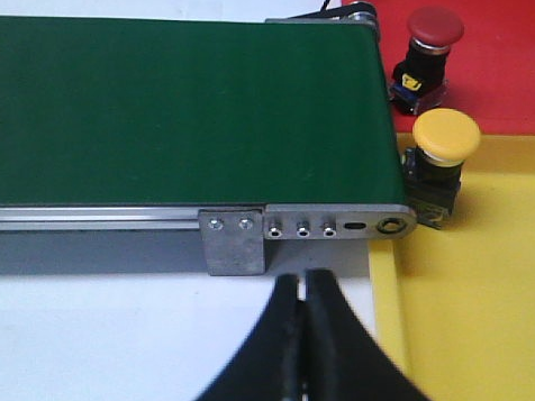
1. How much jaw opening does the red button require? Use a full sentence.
The breadth of the red button is about 0.037 m.
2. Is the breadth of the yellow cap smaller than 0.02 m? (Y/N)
N
